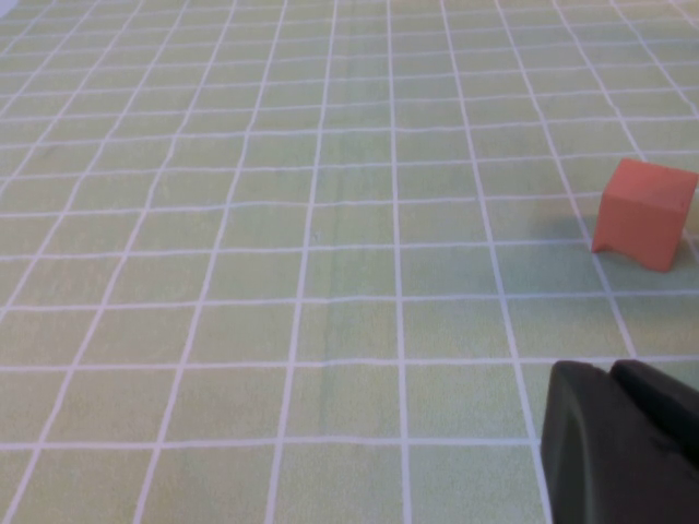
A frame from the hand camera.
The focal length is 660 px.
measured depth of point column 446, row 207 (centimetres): 38
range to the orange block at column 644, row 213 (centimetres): 31
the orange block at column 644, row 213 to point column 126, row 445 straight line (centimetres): 25
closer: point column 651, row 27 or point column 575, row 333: point column 575, row 333
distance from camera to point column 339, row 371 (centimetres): 29
